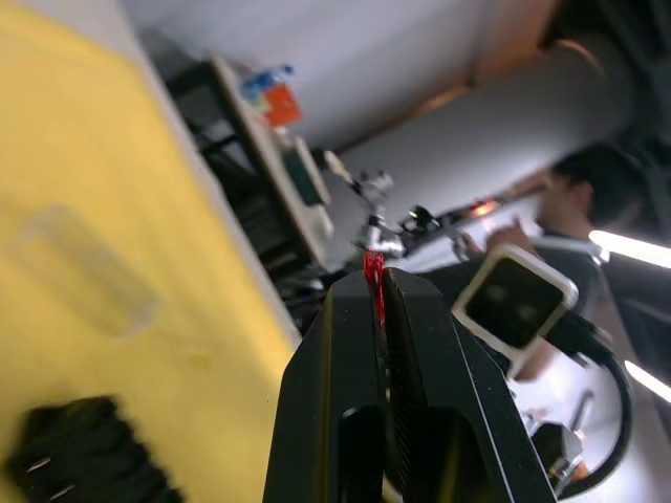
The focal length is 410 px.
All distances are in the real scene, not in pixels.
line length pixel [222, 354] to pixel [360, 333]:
35 cm
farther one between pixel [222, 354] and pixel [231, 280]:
pixel [231, 280]
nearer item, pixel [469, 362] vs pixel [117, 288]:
pixel [469, 362]
